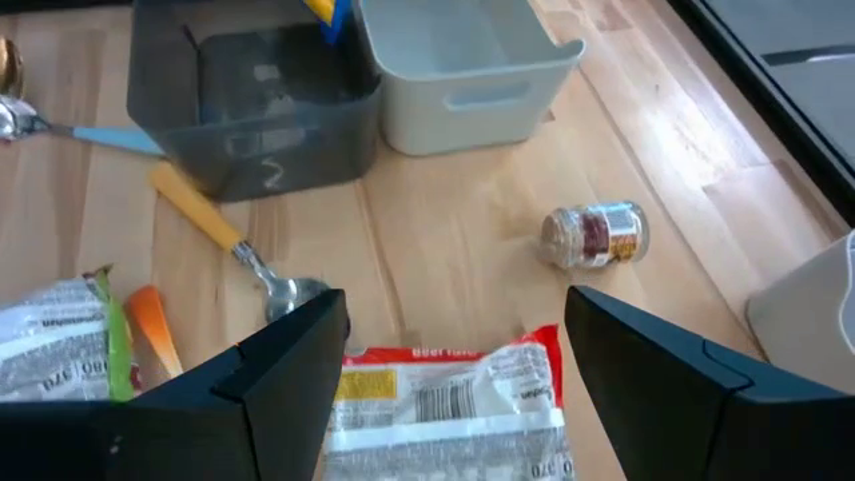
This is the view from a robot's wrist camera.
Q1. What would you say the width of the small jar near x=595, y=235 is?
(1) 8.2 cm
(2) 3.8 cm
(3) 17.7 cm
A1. (2)

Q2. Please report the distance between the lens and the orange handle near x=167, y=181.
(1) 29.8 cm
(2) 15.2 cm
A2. (1)

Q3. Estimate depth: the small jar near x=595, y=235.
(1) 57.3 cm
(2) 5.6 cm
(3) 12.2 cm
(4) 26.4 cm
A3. (4)

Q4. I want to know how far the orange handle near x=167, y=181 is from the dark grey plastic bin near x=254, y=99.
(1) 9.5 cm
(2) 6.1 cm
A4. (1)

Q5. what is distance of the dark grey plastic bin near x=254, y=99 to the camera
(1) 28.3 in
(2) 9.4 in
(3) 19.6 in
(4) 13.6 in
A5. (4)

